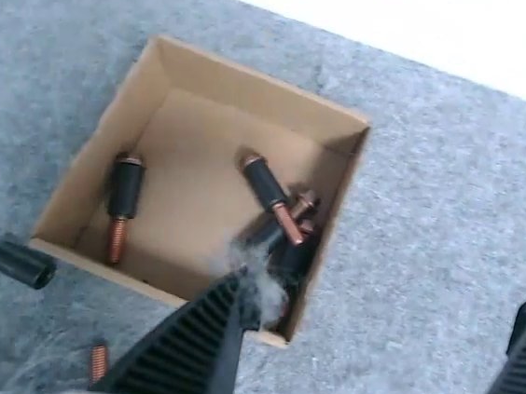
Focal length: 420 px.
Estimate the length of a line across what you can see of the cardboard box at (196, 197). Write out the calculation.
Physical span ≈ 15.5 cm
Edges: (157, 298), (248, 69)
Apparent span = √((248 − 157)² + (298 − 69)²) = 246 px
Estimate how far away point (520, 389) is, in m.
0.083
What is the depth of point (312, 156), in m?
0.319
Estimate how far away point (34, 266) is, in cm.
26.1
